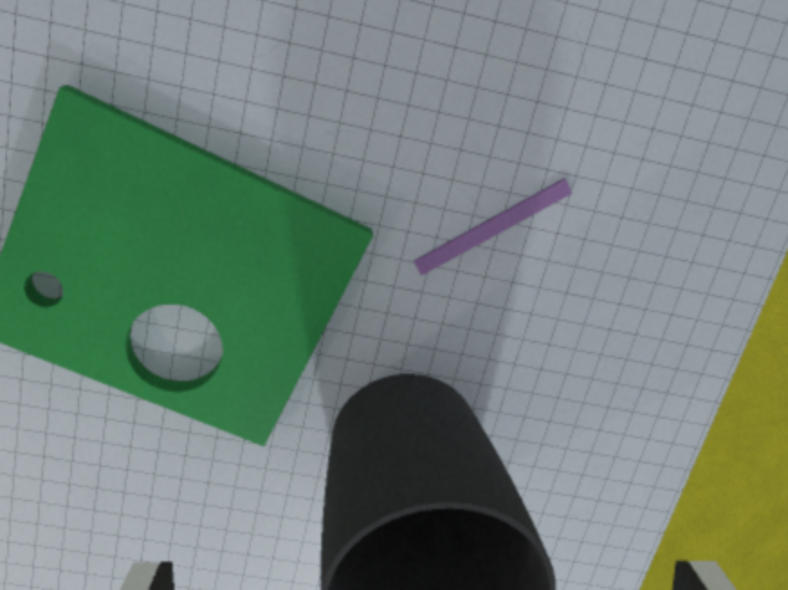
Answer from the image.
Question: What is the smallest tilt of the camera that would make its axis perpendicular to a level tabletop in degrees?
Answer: 21

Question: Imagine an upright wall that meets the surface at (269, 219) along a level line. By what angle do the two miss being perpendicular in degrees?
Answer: 0

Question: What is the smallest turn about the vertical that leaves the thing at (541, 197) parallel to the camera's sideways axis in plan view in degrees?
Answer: 28

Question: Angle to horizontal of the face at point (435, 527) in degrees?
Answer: 85

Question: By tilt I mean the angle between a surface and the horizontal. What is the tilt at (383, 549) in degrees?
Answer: 86

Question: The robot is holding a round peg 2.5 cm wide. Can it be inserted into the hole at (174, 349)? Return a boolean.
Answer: True

